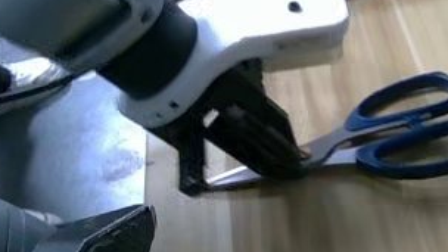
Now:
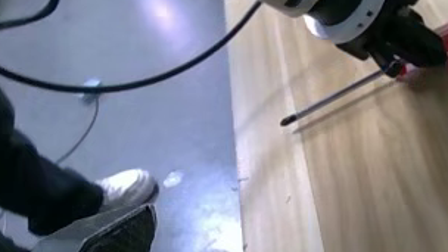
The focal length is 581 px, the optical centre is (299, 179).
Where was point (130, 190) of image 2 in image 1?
[40, 79]
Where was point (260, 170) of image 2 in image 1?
hidden
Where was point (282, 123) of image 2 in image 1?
hidden
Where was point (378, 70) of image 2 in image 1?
out of view
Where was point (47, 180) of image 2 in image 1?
out of view
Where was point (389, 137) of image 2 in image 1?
hidden
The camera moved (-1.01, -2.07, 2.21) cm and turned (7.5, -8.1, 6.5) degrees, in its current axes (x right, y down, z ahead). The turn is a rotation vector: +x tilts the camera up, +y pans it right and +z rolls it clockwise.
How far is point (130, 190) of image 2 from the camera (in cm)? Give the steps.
Match in image 1: (40, 79)
Lens distortion: small
With the camera's turn undone = (40, 79) rotated by (-7.5, 8.1, -6.5) degrees = (131, 183)
Parallax in y = 183 - 190 = -7 px, too small to triangulate
Estimated depth: about 140.2 cm
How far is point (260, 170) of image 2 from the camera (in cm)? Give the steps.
Match in image 1: hidden, so can't triangulate
Estimated depth: about 43.8 cm
